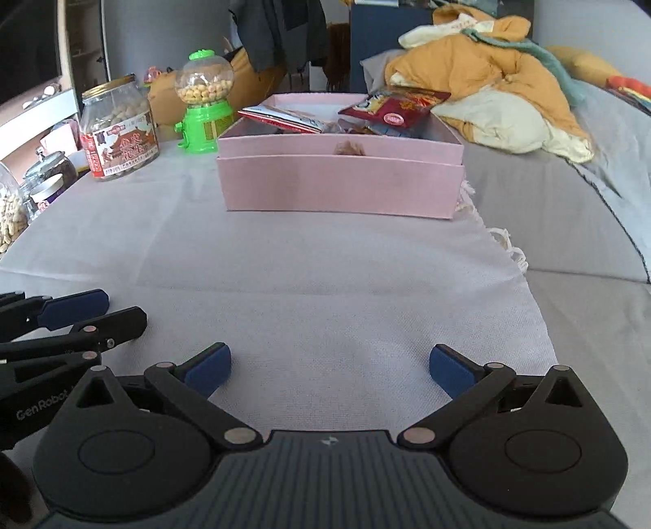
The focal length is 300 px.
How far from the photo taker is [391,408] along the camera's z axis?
0.129 meters

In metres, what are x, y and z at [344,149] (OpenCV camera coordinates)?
(0.011, -0.093, 0.212)

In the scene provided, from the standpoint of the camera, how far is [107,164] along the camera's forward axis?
1.046 ft

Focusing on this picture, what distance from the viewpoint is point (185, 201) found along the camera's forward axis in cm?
26.9

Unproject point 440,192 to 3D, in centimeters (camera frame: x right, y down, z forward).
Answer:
(8.9, -6.6, 22.6)

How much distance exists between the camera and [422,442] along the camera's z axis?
0.054 m

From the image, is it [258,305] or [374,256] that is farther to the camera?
[374,256]

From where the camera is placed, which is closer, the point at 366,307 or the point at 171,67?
the point at 366,307

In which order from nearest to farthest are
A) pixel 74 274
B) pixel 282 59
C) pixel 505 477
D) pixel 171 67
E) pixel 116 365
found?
pixel 505 477 < pixel 116 365 < pixel 74 274 < pixel 282 59 < pixel 171 67

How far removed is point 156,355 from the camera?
0.146 meters

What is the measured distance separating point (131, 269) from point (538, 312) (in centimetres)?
28.6

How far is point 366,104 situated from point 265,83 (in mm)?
1307

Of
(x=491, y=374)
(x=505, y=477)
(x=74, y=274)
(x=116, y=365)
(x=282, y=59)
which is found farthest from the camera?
(x=282, y=59)

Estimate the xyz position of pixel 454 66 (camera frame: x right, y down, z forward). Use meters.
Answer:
(0.366, -0.618, 0.685)

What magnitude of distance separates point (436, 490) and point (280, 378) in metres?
0.111

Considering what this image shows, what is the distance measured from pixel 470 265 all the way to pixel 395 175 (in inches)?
3.47

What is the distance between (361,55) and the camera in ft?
3.923

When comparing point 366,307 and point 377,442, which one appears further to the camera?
point 366,307

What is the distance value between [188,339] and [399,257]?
0.478 feet

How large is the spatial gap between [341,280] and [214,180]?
20.4 centimetres

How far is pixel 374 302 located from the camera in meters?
0.177

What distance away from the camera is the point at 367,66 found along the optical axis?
1.190 metres

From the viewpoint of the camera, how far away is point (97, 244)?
22.3 cm
